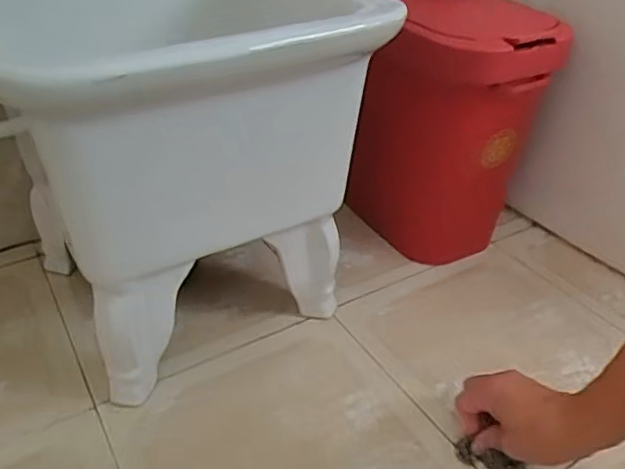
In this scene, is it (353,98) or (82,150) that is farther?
(353,98)

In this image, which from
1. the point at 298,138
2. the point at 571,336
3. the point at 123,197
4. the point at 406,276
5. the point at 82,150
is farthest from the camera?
the point at 406,276

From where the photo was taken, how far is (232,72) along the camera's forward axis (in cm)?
44.1

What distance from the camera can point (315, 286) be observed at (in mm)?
703

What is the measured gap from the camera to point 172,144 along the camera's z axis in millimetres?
483

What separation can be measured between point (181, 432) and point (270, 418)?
0.093m

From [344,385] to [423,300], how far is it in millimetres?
188

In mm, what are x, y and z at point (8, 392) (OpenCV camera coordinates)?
(-327, 170, 611)

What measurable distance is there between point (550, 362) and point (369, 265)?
0.856ft

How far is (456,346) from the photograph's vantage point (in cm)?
71.8

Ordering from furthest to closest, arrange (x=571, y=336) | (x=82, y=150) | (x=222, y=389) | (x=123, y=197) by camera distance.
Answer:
(x=571, y=336)
(x=222, y=389)
(x=123, y=197)
(x=82, y=150)

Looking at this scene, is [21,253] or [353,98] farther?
[21,253]

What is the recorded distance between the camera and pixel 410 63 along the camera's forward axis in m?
0.594

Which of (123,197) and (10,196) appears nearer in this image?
(123,197)

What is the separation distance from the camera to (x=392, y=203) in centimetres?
74.1

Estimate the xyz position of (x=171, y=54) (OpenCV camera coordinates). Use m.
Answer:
(-0.101, -0.129, 0.400)

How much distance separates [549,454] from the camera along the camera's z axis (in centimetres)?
52.2

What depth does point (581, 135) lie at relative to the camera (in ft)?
3.025

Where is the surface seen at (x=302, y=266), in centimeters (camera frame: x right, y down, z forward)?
(-1.2, 3.7, 67.6)

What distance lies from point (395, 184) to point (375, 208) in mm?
43

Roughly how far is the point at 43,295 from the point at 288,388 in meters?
0.354

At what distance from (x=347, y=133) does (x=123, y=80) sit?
28.2cm

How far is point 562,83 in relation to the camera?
2.863ft
